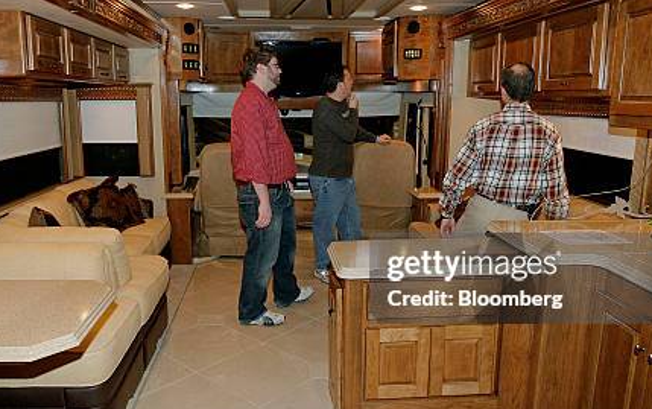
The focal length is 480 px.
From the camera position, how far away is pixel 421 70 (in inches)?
169

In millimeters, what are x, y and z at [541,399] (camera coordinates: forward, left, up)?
(1992, -827, -749)

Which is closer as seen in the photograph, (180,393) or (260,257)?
(180,393)

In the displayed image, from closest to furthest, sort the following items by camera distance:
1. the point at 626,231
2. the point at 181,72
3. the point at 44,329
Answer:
1. the point at 44,329
2. the point at 626,231
3. the point at 181,72

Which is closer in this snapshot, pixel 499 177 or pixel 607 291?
pixel 607 291

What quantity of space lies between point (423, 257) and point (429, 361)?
17.0 inches

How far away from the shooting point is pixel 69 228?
2.49m

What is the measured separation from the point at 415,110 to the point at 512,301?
10.8 feet

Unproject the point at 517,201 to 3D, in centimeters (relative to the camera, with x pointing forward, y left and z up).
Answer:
(241, -91, 2)

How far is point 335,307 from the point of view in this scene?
207 centimetres

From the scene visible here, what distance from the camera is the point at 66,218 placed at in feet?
10.8

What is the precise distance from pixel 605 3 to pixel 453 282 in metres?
1.61

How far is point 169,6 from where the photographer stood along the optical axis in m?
3.63

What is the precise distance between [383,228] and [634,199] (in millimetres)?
2100

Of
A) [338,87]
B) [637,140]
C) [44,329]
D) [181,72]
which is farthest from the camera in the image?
[181,72]

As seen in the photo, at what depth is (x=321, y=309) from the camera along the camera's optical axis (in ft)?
11.1

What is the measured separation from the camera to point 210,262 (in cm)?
424

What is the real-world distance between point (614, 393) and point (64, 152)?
420 centimetres

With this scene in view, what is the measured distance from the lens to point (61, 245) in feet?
7.26

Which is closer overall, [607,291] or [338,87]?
[607,291]

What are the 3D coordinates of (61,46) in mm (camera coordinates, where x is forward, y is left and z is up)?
(2642, 1529, 913)

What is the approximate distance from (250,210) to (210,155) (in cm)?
131

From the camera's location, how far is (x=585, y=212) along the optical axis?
288cm
